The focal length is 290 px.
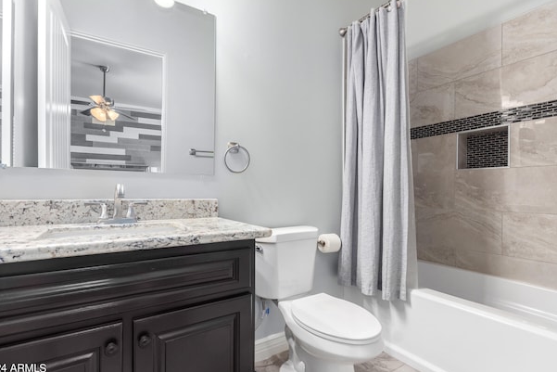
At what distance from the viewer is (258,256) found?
149 centimetres

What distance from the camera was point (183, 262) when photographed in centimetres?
92

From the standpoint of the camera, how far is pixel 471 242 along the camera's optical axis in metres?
2.02

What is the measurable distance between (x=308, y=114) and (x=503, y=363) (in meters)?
1.61

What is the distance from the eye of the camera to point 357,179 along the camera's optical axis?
1.90 meters

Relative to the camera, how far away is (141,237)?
85 cm

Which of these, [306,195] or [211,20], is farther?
[306,195]

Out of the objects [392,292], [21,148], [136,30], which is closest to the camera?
[21,148]

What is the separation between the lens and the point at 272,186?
1767 millimetres

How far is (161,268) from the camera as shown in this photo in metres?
0.88

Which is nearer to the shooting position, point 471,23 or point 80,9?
point 80,9

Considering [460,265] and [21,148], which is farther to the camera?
[460,265]

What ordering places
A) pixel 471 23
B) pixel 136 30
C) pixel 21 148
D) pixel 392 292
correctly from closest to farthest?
pixel 21 148
pixel 136 30
pixel 392 292
pixel 471 23

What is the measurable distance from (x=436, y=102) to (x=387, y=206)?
110 centimetres

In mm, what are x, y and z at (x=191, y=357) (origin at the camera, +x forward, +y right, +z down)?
(931, -279, 550)

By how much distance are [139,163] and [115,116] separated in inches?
9.1

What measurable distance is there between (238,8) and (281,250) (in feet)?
4.45

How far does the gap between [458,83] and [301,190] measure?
1.38 metres

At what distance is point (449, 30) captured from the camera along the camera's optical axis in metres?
2.14

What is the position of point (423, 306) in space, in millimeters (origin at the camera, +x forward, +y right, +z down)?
(1582, 786, 656)

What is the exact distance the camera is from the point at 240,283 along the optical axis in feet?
3.39

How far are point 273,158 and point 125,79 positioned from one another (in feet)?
2.84

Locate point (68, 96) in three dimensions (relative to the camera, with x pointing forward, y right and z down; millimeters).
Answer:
(1243, -897, -379)
